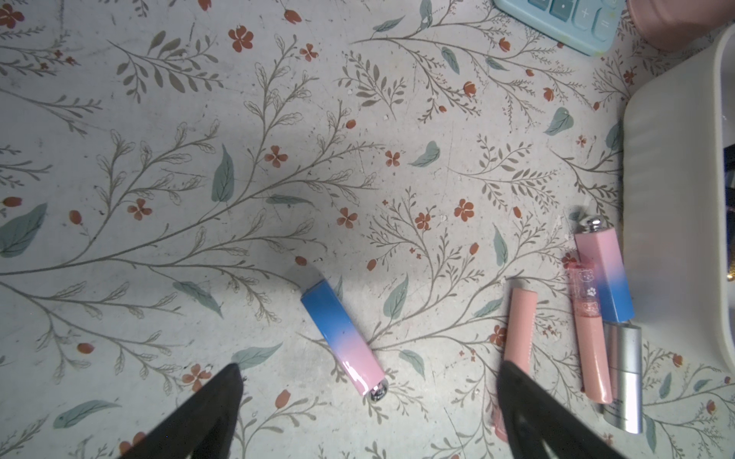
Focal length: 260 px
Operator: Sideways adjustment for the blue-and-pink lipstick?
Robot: Left: 15 mm.
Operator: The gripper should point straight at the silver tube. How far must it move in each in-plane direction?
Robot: Right: 205 mm; down: 105 mm.
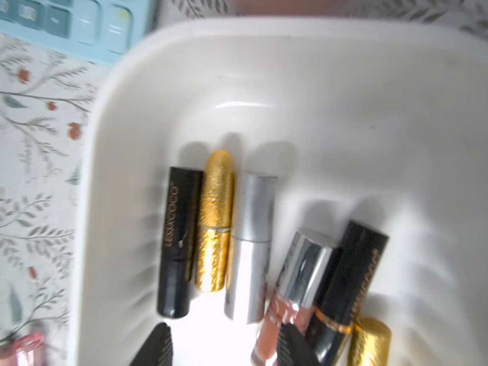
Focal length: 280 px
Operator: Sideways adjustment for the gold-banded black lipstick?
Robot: Right: 56 mm.
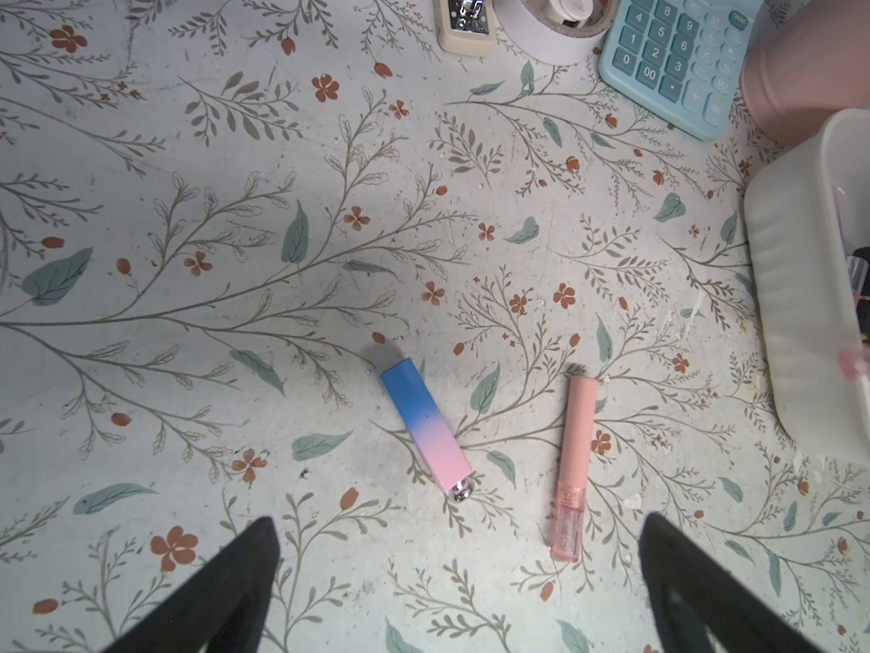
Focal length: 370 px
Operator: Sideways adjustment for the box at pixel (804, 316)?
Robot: Right: 236 mm.
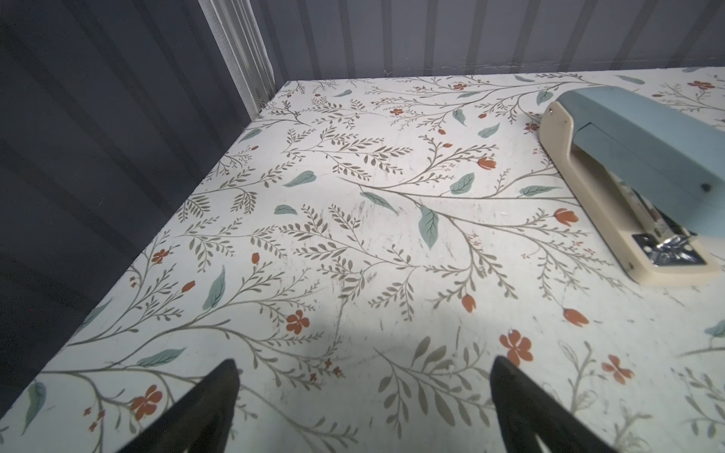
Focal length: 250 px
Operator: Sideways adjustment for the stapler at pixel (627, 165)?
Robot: Right: 159 mm.
